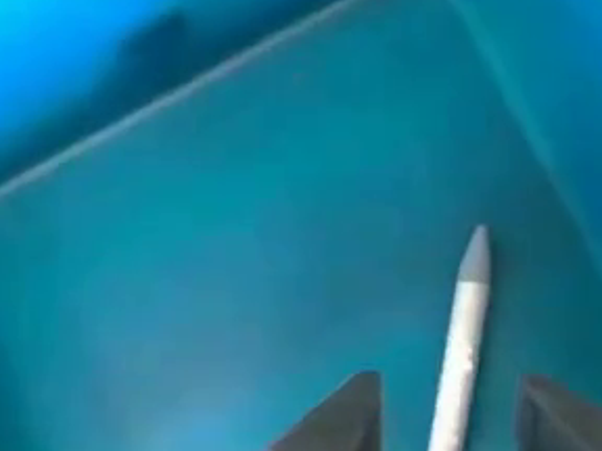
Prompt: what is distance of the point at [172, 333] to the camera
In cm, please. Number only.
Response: 17.8

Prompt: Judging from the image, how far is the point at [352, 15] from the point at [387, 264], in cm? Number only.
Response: 6.5

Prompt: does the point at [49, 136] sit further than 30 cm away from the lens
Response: No.

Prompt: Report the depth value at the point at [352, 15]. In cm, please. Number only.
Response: 18.0

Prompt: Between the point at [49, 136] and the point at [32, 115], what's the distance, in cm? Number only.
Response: 0.9

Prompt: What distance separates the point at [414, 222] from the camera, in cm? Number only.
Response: 16.7

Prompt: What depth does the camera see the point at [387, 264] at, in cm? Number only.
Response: 16.7

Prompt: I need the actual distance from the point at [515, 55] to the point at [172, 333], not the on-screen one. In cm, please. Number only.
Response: 10.9

